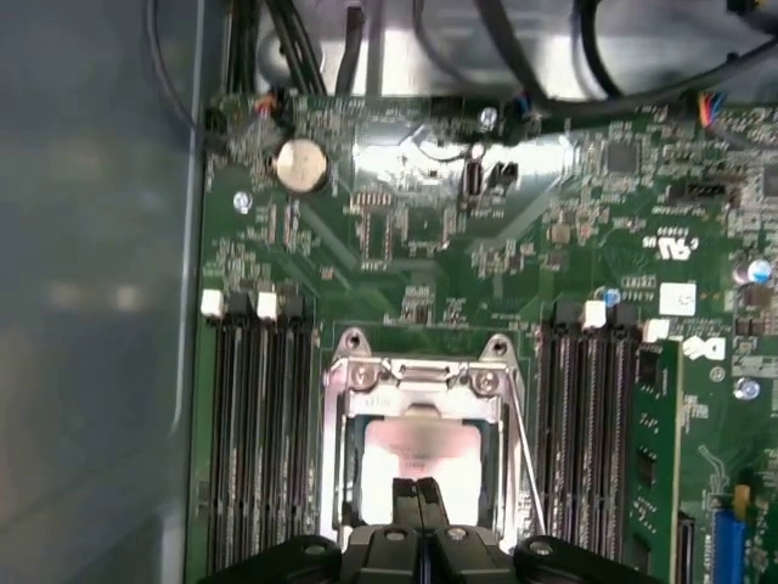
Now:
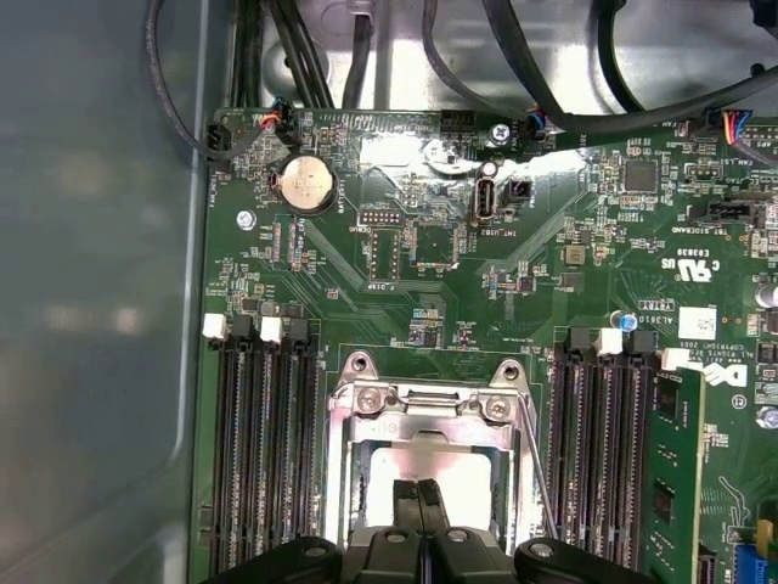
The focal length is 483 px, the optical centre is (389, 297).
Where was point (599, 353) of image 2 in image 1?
[584, 326]
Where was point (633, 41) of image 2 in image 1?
[614, 32]
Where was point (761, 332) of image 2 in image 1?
[738, 307]
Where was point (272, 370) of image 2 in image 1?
[269, 346]
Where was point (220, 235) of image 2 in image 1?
[217, 217]
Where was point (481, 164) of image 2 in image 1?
[470, 147]
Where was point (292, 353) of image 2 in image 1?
[288, 329]
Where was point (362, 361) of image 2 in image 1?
[356, 339]
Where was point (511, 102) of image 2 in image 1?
[499, 88]
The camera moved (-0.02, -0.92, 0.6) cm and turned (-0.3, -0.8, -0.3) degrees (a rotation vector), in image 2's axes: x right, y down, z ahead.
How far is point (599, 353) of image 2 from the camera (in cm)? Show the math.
Match in image 1: (584, 326)
Lens distortion: small
Corrected for the turn = (584, 326) rotated by (0.3, 0.8, 0.3) degrees = (592, 325)
Shift in y = 325 − 353 = -28 px
Pixels from centre = 325 − 297 = 28 px
Depth = (focal length × move down − pixels from centre × move ahead) / shift = (483 × (-0.92) − 28 × 0.6) / (-28) = (-444.36 − 16.8) / (-28) = -461.16 / (-28) = 16.5 cm
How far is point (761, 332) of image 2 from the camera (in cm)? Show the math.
Match in image 1: (738, 307)
Lens distortion: small
Corrected for the turn = (738, 307) rotated by (0.3, 0.8, 0.3) degrees = (748, 306)
Shift in y = 306 − 332 = -26 px
Pixels from centre = 306 − 297 = 9 px
Depth = (focal length × move down − pixels from centre × move ahead) / shift = (483 × (-0.92) − 9 × 0.6) / (-26) = (-444.36 − 5.4) / (-26) = -449.76 / (-26) = 17.3 cm
